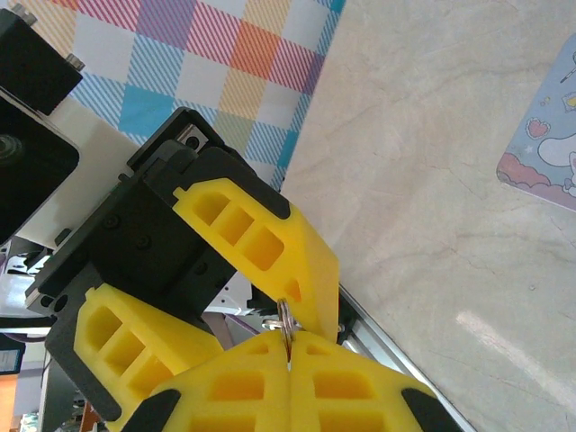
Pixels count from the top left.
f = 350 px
Q1. The box at x=548, y=153 is how far from the point at x=197, y=338? Roughly is fine.
A1. 30 centimeters.

Q2. From this vantage point, how far off is the box at x=548, y=153? Roughly is fine.
A2. 28 centimeters.

Q3. how far between the point at x=93, y=341 and the point at x=191, y=399
Roughly is fine.
A3. 6 centimeters.

